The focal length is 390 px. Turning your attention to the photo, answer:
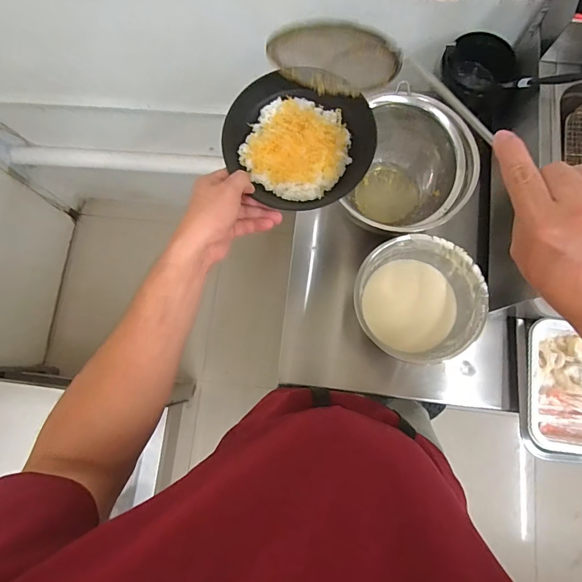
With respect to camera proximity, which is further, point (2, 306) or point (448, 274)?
point (2, 306)

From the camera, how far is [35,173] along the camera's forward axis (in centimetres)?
121.8

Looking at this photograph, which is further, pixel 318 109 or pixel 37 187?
pixel 37 187

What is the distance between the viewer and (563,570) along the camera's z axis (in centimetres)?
134.6

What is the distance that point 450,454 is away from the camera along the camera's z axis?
1304mm

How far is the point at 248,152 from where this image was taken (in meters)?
0.48

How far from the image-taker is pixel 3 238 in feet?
3.92

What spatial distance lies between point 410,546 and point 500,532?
166.9 centimetres

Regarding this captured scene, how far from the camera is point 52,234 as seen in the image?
136.6cm

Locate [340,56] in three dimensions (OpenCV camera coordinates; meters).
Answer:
(0.053, -0.251, 0.417)

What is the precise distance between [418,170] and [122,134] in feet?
2.85

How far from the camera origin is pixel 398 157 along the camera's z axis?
650 mm

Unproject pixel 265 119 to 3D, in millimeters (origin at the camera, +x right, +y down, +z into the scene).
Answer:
(-32, -218, 496)

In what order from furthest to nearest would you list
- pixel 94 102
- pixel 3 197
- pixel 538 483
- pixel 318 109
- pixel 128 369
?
pixel 538 483
pixel 3 197
pixel 94 102
pixel 318 109
pixel 128 369

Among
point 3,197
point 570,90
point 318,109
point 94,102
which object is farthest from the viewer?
point 3,197

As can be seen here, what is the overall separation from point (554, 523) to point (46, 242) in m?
2.04

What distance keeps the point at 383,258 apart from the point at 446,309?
129 millimetres

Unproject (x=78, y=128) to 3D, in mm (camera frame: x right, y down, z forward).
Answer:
(-592, -450, 1082)

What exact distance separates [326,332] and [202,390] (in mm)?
559

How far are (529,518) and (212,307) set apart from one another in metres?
1.41

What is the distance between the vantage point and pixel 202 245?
405mm

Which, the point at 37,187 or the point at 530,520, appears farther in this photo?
the point at 530,520

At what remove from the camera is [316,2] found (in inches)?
25.41
